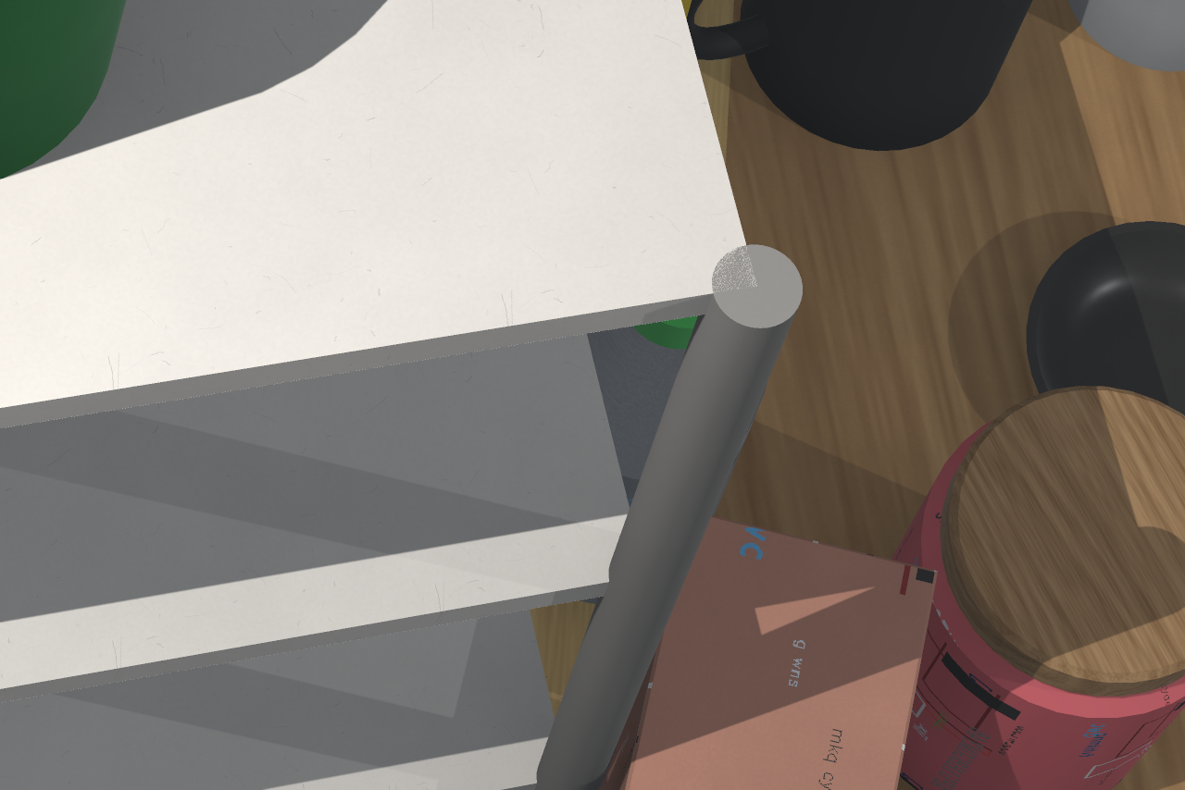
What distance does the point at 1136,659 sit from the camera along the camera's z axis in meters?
0.904

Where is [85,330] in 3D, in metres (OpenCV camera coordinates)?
(-0.082, -0.010, 0.575)

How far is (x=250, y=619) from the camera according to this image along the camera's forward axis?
706mm

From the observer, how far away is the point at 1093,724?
92.3 cm

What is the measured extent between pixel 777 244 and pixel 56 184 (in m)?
0.513

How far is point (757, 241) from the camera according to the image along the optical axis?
1.076 m

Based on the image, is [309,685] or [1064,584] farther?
[1064,584]

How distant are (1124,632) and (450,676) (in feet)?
0.580

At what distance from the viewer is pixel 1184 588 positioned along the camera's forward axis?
2.994 ft

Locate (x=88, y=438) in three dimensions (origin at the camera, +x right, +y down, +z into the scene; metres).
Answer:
(-0.101, 0.009, 0.717)

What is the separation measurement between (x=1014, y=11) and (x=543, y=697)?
289mm

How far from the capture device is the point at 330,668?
85.2cm

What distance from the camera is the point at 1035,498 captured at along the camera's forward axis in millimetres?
918

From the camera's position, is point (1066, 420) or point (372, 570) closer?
point (372, 570)

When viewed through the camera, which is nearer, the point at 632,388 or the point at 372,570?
the point at 372,570

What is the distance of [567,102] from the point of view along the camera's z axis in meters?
0.601

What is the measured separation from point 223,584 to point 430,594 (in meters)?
0.041

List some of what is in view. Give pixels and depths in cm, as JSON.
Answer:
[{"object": "jar", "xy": [1052, 596], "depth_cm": 90.8}]
